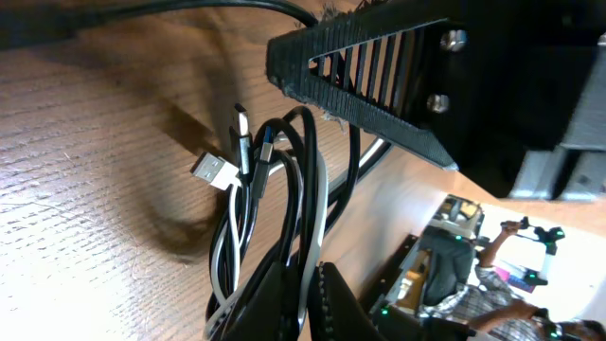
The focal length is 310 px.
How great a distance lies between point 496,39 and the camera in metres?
0.10

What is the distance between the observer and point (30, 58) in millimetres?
99

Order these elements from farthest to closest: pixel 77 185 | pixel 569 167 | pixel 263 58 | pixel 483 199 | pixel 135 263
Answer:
pixel 483 199 > pixel 263 58 > pixel 135 263 > pixel 77 185 > pixel 569 167

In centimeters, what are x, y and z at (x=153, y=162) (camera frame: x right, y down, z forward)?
(-7.1, -0.4, 14.3)

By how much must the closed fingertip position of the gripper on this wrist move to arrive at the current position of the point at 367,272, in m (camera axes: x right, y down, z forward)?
(0.098, 0.122, 0.377)

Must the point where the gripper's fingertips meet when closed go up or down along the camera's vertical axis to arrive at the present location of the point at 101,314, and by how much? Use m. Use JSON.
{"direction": "down", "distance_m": 0.034}

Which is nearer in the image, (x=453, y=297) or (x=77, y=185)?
(x=77, y=185)

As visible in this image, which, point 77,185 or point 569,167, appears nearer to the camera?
point 569,167

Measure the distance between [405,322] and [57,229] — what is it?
45.8cm

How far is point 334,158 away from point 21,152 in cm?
21.8

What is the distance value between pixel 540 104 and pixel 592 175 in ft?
0.08

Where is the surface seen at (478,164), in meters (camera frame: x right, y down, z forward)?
(0.060, -0.002, 0.106)

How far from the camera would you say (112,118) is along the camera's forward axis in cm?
12.4

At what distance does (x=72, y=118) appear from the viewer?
0.11 metres

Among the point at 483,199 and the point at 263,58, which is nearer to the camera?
the point at 263,58

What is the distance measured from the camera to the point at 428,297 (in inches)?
74.58

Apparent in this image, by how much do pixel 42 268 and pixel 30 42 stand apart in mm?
83

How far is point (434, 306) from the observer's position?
191.8cm

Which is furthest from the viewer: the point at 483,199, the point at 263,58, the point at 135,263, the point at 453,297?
the point at 453,297

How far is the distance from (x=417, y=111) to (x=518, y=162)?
0.04m

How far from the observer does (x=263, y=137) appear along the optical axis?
16.2 cm

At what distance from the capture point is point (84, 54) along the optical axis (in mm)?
110

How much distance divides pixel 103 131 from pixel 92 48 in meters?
0.03

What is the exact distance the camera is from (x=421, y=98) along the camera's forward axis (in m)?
0.11

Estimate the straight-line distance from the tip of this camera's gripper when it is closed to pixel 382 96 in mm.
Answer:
70

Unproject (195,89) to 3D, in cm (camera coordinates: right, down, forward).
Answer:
(-5.3, -4.0, 15.0)

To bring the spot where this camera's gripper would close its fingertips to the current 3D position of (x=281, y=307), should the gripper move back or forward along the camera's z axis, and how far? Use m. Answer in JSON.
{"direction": "back", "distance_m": 0.025}
